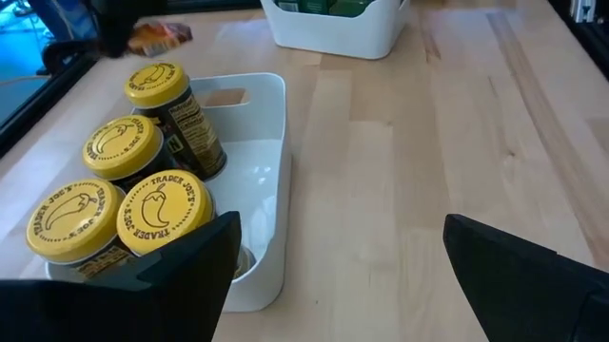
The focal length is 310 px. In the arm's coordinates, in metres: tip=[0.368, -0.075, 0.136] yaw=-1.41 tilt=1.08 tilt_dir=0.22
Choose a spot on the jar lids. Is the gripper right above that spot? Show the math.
Jar lids: at (156, 211)
Going straight down, the gripper lands at: (345, 335)
Error right in the picture ~ -0.092 m
Error up in the picture ~ 0.033 m
Picture right, in the arm's axes = (cos(yaw), sin(yaw)) = (cos(-1.41), sin(-1.41)) = (0.160, -0.987)
Picture up, in the arm's axes = (-sin(yaw), cos(yaw)) = (0.987, 0.160)
Move = error right * picture right + error up * picture up = -0.092 * (0.160, -0.987) + 0.033 * (0.987, 0.160) = (0.018, 0.096) m
Target = tip + move = (0.368, -0.075) + (0.018, 0.096) = (0.386, 0.021) m
Distance to move = sqrt(0.018**2 + 0.096**2) = 0.098 m
Lined up (within 0.02 m)? 0.098 >= 0.02, so no
